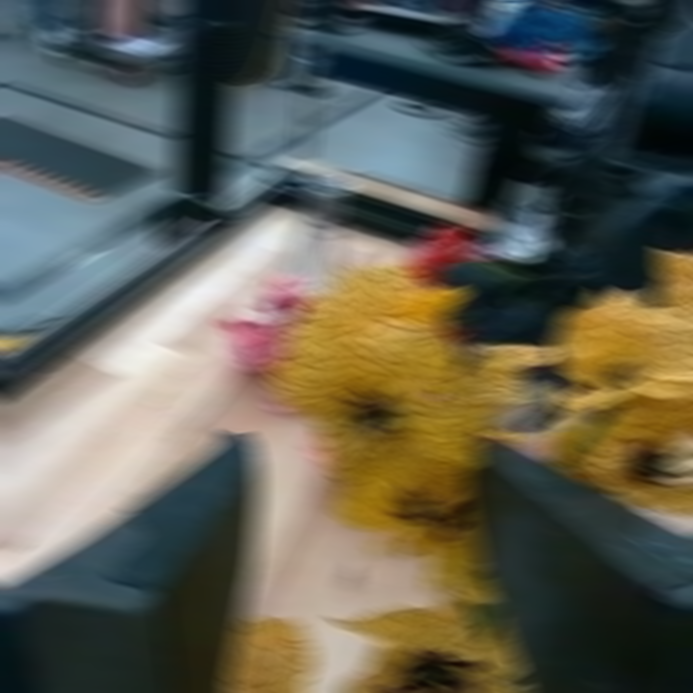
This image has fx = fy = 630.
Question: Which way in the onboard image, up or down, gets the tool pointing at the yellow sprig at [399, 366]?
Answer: Up.

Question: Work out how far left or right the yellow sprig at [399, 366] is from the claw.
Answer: Right 6 mm.

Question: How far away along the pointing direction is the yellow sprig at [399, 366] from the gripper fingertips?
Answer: About 6 mm.

